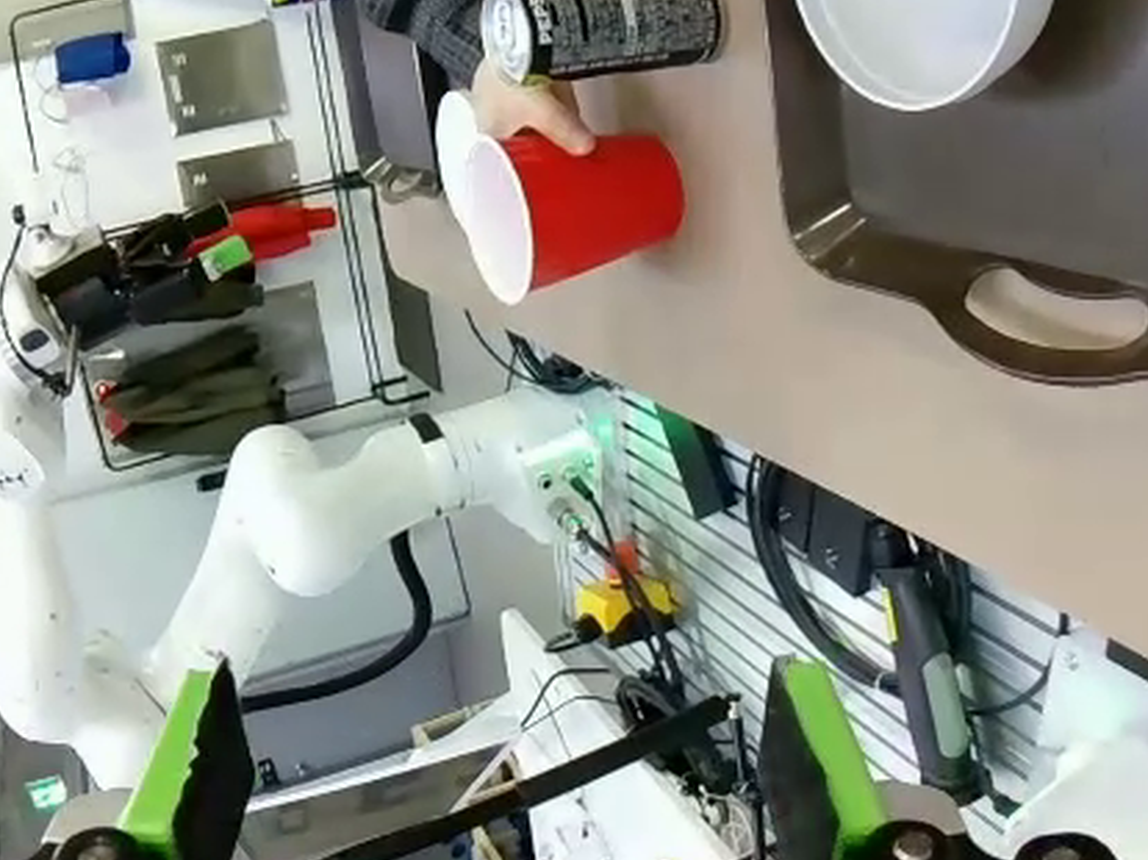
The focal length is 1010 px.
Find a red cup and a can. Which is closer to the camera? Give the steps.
Red cup: at (547, 217), depth ≈ 52.5 cm
Can: at (653, 18), depth ≈ 45.9 cm
Compare the depths: 45.9 < 52.5
Closer to the camera: can
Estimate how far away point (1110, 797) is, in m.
0.458
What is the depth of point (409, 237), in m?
1.125
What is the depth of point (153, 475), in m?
4.549
